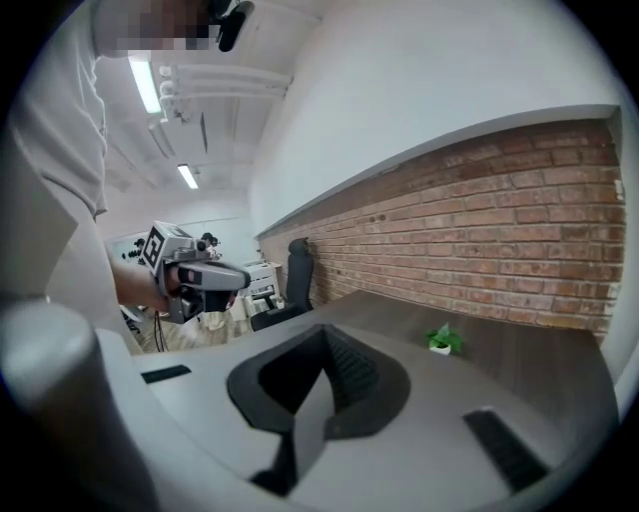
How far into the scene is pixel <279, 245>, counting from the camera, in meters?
2.509 meters
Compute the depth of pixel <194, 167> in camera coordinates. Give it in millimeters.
2483 millimeters
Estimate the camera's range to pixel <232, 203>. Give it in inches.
158.5 inches
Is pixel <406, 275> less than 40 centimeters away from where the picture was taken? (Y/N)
N
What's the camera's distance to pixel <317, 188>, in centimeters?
100.1 centimeters
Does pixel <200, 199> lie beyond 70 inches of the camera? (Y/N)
Y
